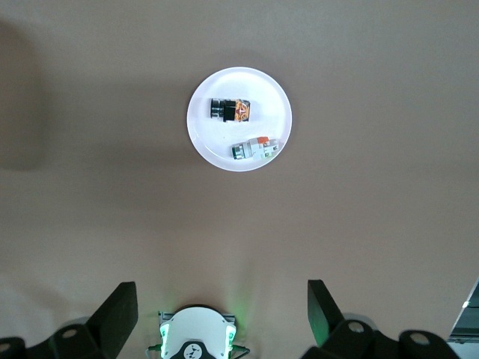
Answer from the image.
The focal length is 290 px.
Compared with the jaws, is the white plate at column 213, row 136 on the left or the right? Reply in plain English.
Horizontally, the white plate is offset from the gripper to the left.
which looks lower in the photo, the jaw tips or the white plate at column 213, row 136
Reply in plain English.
In the photo, the jaw tips appear lower than the white plate at column 213, row 136.
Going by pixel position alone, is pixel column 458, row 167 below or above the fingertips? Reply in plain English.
Pixel column 458, row 167 appears above the fingertips in the picture.
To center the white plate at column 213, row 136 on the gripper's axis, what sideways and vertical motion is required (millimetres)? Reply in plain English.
Aligning the claw with the white plate at column 213, row 136 in the gripper's frame takes 36 mm left and 97 mm up.
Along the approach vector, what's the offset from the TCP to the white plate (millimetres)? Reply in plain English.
Along the tool axis, the white plate sits beyond the tool tip by 382 mm.
